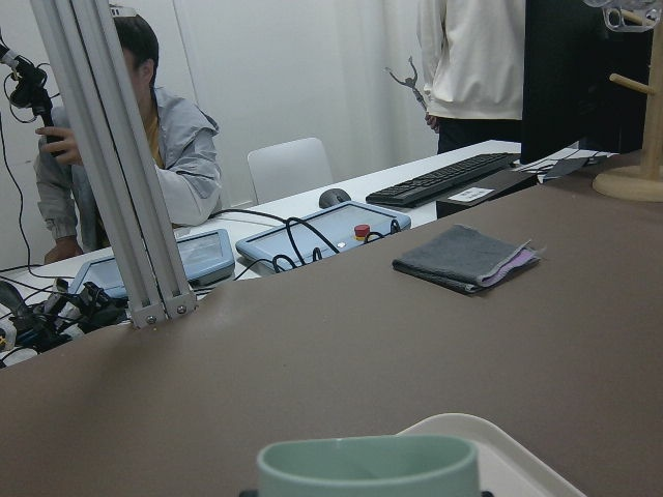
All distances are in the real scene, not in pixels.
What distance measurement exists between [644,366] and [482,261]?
20.4cm

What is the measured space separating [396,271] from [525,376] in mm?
227

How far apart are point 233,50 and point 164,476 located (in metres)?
2.34

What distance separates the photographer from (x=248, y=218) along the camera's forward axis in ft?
3.91

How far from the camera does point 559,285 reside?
1.608 feet

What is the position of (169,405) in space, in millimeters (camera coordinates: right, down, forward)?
(-134, 127, 398)

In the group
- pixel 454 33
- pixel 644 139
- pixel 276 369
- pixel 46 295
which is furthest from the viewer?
pixel 454 33

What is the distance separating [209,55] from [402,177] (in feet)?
4.70

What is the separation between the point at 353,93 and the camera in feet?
8.64

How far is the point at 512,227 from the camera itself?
0.65 m

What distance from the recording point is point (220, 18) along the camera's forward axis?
2.28 metres

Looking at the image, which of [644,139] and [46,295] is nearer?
[644,139]

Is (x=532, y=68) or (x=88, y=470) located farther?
(x=532, y=68)

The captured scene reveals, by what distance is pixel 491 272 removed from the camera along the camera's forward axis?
1.674ft

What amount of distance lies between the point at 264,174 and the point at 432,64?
0.76 meters

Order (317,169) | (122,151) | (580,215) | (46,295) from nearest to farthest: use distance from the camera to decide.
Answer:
1. (122,151)
2. (580,215)
3. (46,295)
4. (317,169)

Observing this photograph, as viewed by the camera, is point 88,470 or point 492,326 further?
point 492,326

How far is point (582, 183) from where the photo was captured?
781mm

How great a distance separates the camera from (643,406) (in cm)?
32.4

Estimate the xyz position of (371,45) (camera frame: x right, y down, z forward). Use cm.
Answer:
(20.5, -107.8, 251.5)

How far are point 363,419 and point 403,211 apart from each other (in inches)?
30.50

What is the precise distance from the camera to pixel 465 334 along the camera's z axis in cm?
43.2

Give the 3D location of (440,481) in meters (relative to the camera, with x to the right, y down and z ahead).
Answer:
(0.034, 0.073, 0.152)
